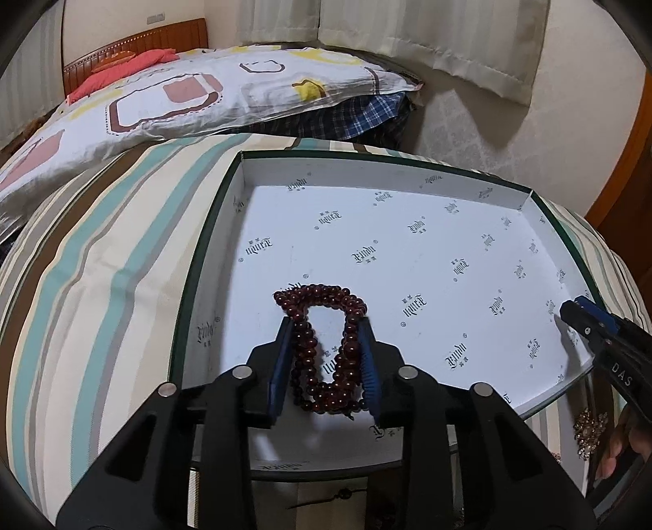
Input: Taking the spot at pixel [275, 155] as the closer one, how much farther is the spot at pixel [402, 109]? In metres, please. Tell me briefly.
Output: 0.567 m.
Input: camera to the spot at pixel [347, 297] distance pls
In metres, please. Tell me briefly.
Output: Estimated at 0.142 m.
Input: Say the depth of the spot at pixel [179, 272]. In metres, please. Tell me briefly.
Output: Looks like 0.146 m.
Input: Estimate how far from the lens the spot at pixel [499, 379] is. In metres, please. Tell me briefly.
Output: 0.119 m from the camera.
Input: please estimate depth for the spot at pixel [313, 305]
In metres, please. Tell me briefly.
Output: Its depth is about 0.143 m.
Input: How far is the spot at pixel [437, 276] from where the picture was taken? In metres, please. Tell me briefly.
Output: About 0.166 m from the camera.
